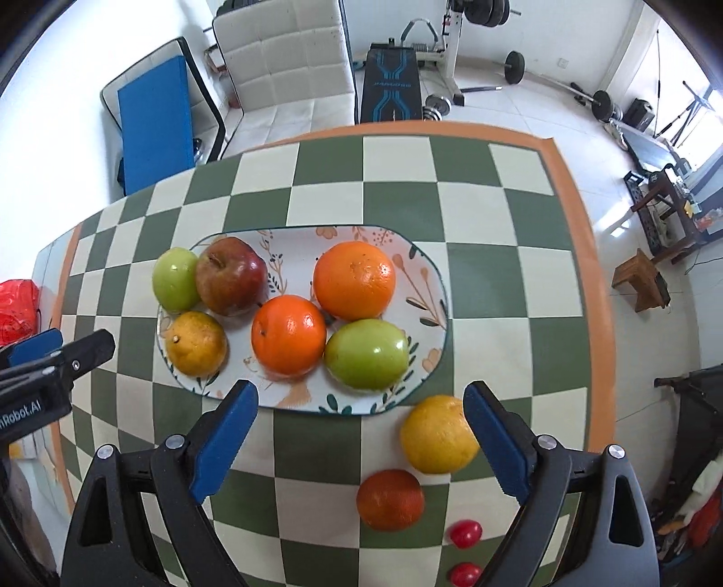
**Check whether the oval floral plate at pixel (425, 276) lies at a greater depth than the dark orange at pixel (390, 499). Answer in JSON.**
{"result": true}

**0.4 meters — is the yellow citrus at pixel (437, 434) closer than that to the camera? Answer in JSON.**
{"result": true}

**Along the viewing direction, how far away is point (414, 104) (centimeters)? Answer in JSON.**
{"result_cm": 104.6}

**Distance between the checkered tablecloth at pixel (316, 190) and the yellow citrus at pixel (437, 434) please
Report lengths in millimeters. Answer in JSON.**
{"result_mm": 259}

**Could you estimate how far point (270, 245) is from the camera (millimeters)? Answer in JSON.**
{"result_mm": 248}

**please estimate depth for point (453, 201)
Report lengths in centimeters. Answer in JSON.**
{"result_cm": 26.5}

